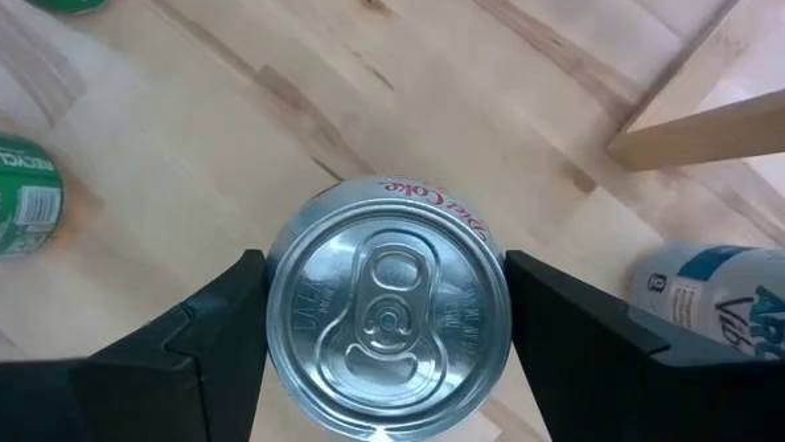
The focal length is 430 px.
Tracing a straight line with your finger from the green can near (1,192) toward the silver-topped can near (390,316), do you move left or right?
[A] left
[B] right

B

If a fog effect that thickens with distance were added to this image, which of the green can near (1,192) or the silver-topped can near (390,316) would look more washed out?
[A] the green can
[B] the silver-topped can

A

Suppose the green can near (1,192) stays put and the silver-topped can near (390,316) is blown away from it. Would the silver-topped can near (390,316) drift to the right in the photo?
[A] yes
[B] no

A

